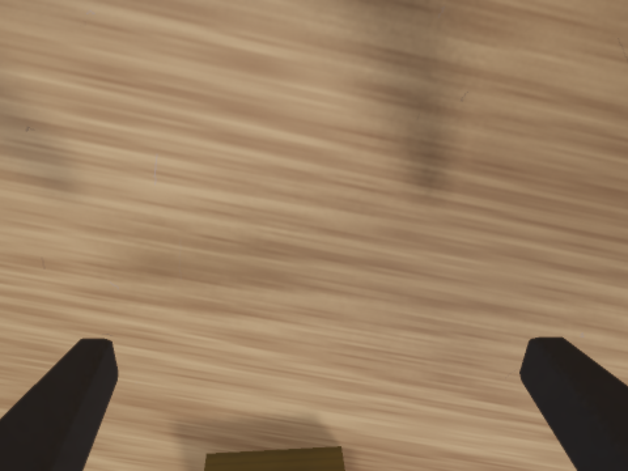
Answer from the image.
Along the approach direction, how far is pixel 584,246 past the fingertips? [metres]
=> Around 0.042 metres
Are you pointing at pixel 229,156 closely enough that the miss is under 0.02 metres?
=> No
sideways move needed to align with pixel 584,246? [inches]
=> Right: 3.2 inches
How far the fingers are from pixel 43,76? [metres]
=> Around 0.098 metres
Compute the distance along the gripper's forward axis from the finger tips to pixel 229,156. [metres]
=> Around 0.041 metres
